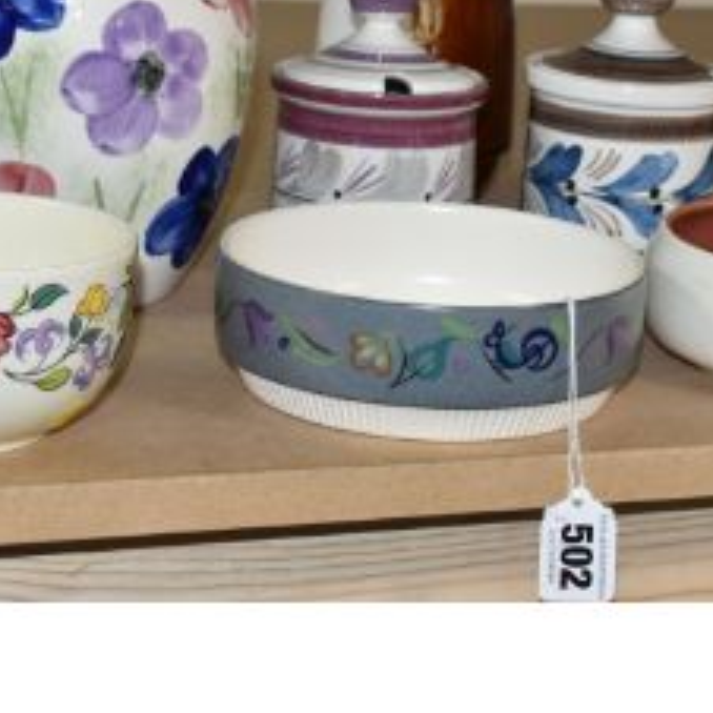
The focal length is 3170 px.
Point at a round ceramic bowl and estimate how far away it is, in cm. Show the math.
Position in the image: (427, 317)
Edges: (216, 301), (642, 329)
Apparent span = √((642 - 216)² + (329 - 301)²) = 427 px
Actual span ≈ 16.0 cm
Depth = focal length · actual span / apparent span = 3170 · 16.0 / 427 = 118.8 cm
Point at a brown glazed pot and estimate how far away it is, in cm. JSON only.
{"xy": [443, 14], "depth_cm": 144.6}
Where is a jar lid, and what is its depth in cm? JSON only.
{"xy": [632, 58], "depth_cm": 137.2}
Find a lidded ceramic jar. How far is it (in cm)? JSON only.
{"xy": [626, 118], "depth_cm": 134.9}
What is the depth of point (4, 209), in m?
1.234
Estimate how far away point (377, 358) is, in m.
1.172
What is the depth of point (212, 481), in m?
1.151
